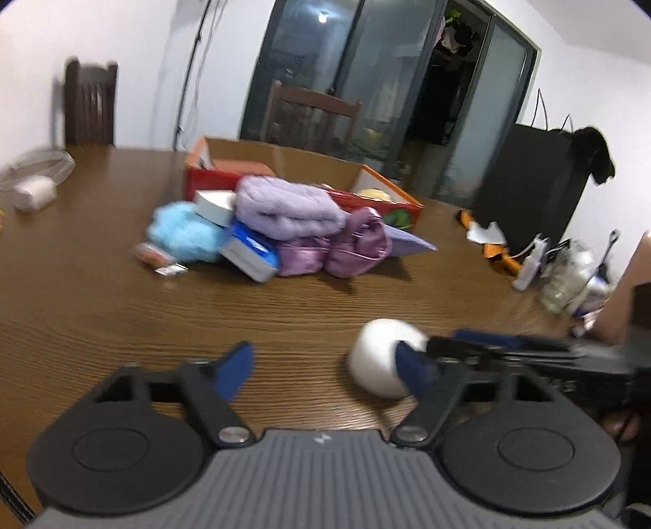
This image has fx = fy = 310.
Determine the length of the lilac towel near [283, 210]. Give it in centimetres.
11.0 cm
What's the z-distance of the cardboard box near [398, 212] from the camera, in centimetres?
41.3 cm
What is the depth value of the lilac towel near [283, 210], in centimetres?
27.6 cm
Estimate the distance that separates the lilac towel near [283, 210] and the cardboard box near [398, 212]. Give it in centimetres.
19.9 cm
